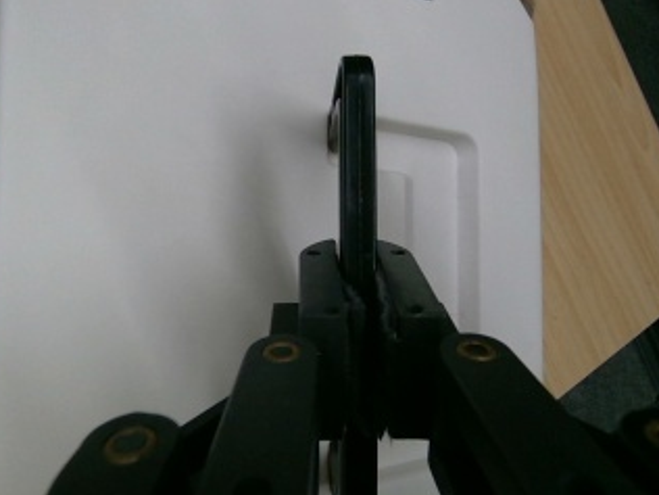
### i need the depth for the thin black handle @ (355, 153)
91 mm

### Which is further off, the point at (130, 464) or the point at (315, 347)?
the point at (315, 347)

### Find the distance between the point at (578, 40) and the thin black handle @ (355, 153).
319 mm

### Tell which is farther away: the point at (370, 234) or the point at (449, 395).
the point at (370, 234)

### Could you estimate how far the point at (591, 339) is from the camera?
303 mm

### Seen from the camera, which is farther off, the point at (578, 40) or the point at (489, 372)?
the point at (578, 40)

### Give me the direct distance from the point at (489, 372) to the point at (449, 395).
7 mm

